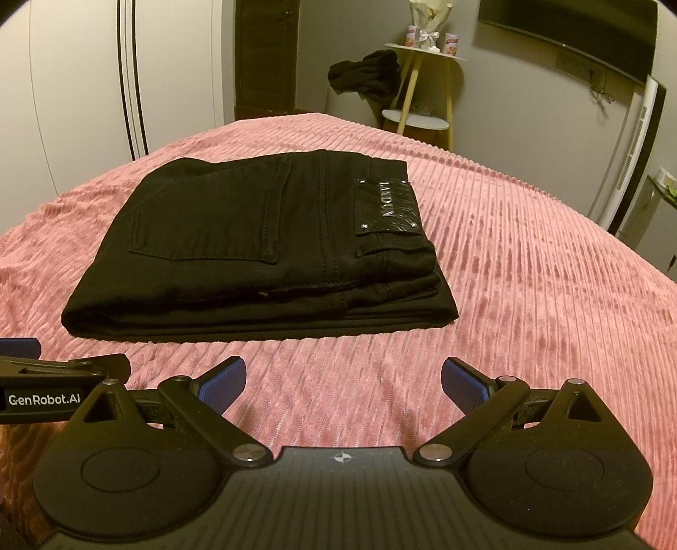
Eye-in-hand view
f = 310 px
<question>Please compare the spot at <478, 464> and the spot at <197, 97> and say which is nearer to the camera. Reply in plain English.</question>
<answer>Of the spot at <478, 464> and the spot at <197, 97>, the one in front from the camera's view is the spot at <478, 464>.</answer>
<question>Which is nearest the camera out of the spot at <253, 43> and the spot at <482, 178>? Reply in plain English.</question>
<answer>In the comparison between the spot at <253, 43> and the spot at <482, 178>, the closer to the camera is the spot at <482, 178>.</answer>
<question>distance the spot at <227, 276> and the spot at <197, 97>
Reply in plain English.</question>
<answer>The segment joining the spot at <227, 276> and the spot at <197, 97> has a length of 157.6 centimeters.</answer>
<question>What's the z-distance of the spot at <280, 94> from the camera? Reply in plain English.</question>
<answer>The camera sees the spot at <280, 94> at a depth of 248.6 centimeters.</answer>
